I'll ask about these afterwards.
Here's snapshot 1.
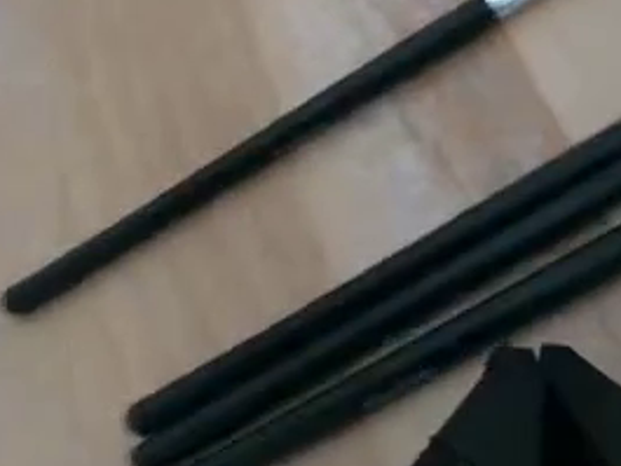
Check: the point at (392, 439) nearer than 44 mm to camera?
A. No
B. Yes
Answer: A
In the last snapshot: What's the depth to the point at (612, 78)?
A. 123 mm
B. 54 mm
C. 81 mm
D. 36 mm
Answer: A
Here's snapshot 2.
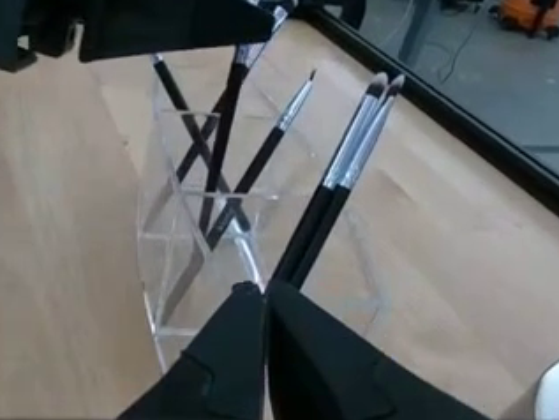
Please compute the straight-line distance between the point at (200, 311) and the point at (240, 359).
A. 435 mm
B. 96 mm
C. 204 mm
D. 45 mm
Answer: C
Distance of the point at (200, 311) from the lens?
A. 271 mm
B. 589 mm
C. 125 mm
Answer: A
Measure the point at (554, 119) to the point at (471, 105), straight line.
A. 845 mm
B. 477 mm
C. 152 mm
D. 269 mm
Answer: B
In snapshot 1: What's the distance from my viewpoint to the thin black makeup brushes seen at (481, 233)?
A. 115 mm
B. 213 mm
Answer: A
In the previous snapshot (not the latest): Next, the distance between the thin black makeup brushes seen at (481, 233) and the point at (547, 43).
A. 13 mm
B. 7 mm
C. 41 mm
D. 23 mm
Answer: C
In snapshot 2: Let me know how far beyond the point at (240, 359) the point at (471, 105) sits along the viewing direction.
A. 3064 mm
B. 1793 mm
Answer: A
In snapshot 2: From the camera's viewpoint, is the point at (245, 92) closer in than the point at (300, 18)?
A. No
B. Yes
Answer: B
